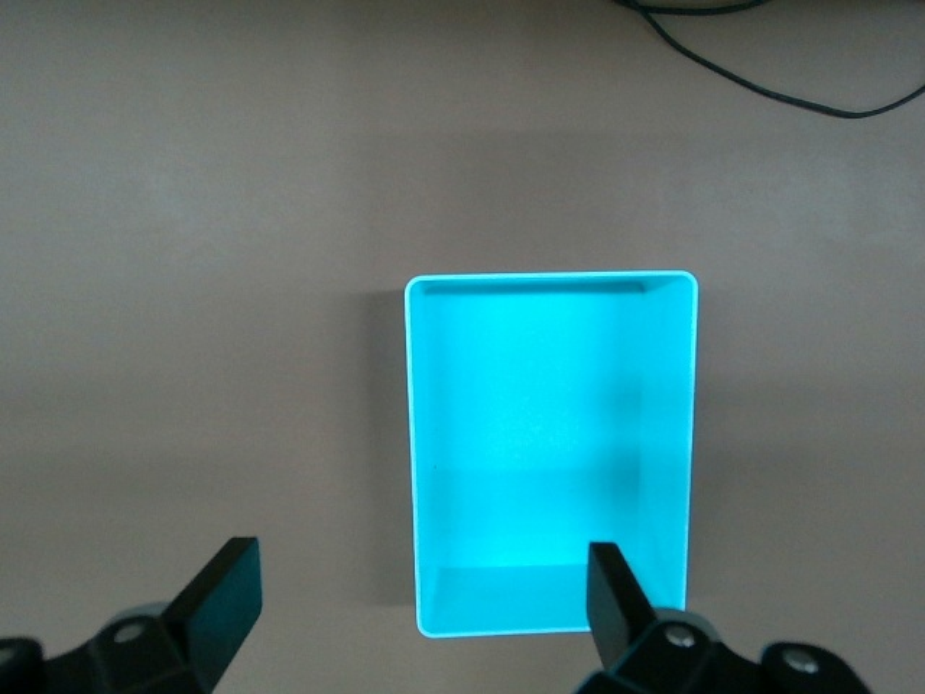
For alignment with the turquoise bin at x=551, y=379, the direction of travel is right.
To be level with the turquoise bin, the gripper must still advance three hundred ninety-four millimetres.
